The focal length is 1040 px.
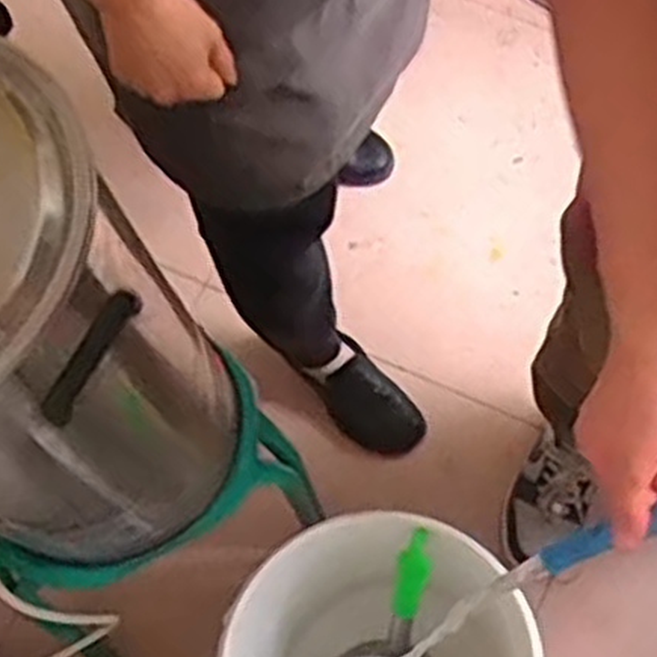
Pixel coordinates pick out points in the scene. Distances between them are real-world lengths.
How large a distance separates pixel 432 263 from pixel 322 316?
286 mm

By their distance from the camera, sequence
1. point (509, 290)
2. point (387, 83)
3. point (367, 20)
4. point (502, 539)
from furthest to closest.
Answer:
point (509, 290), point (502, 539), point (387, 83), point (367, 20)

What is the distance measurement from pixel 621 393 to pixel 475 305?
2.982 feet

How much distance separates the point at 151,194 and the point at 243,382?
70.3 cm

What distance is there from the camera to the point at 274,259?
1114 millimetres

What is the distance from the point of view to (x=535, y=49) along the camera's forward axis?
1557 millimetres

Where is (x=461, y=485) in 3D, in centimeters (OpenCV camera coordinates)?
(17.9, 21.2, 138.1)

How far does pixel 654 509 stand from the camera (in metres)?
0.581

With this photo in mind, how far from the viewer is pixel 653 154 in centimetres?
51.2

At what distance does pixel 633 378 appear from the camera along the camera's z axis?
1.806ft

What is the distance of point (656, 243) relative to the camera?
1.734 ft

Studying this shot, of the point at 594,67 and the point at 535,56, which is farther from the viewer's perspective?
the point at 535,56

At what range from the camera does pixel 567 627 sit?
1.314m

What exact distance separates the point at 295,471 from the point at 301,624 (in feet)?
1.086

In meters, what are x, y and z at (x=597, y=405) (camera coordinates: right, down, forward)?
(0.155, 0.044, 0.585)

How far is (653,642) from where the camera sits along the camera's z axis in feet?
4.277

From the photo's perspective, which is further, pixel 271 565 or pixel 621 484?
pixel 271 565

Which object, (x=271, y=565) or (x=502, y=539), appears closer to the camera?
(x=271, y=565)

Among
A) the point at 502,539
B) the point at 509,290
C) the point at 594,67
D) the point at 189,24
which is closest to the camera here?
the point at 594,67

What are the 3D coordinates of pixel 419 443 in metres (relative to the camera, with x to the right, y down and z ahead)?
(0.122, 0.154, 1.383)

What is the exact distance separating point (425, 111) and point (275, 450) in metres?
0.730

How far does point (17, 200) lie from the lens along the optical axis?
1.868ft

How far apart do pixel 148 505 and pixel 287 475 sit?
0.182 m
